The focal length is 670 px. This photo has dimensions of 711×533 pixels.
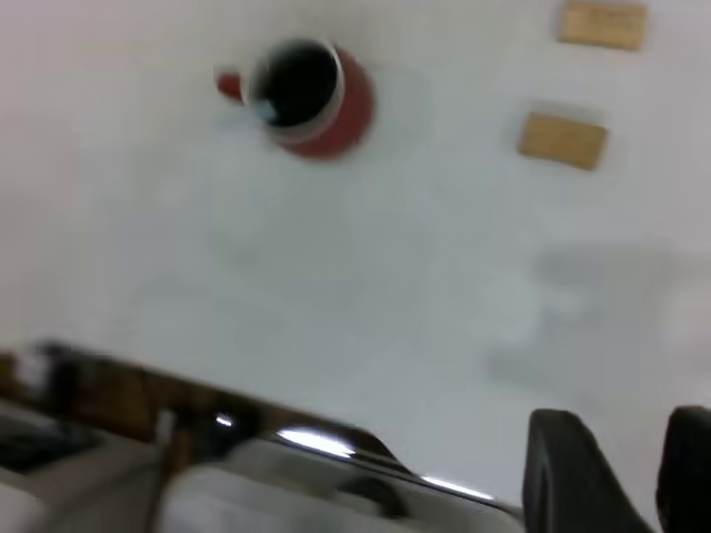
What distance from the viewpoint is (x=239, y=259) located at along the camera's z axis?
617mm

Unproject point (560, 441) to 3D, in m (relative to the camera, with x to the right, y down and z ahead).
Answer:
(0.033, 0.027, 0.108)

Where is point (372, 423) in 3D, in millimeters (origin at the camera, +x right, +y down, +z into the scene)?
(20, 130, 579)

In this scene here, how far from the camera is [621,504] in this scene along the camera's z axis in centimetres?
9.1

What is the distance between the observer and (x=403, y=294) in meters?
0.57

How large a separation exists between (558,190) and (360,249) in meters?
0.17

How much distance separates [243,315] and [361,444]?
0.510ft

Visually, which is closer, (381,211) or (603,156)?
(603,156)

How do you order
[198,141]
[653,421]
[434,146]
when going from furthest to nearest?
1. [198,141]
2. [434,146]
3. [653,421]

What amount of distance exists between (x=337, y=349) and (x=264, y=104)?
0.21 metres

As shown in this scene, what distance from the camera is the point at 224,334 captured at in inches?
24.33

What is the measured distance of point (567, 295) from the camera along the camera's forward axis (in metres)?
0.54

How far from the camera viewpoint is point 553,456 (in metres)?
0.10

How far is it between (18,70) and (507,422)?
1.905 feet

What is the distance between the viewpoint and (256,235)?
2.012 feet

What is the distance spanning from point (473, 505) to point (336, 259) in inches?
9.48

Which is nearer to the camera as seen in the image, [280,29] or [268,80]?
[268,80]

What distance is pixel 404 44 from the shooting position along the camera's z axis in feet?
1.90

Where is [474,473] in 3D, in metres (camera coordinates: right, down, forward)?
(0.102, 0.165, 0.555)

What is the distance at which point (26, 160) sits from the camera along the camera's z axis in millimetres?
681

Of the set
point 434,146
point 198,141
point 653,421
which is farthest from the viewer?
point 198,141

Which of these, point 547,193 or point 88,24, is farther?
point 88,24

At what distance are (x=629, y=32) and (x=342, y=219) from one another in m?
0.27
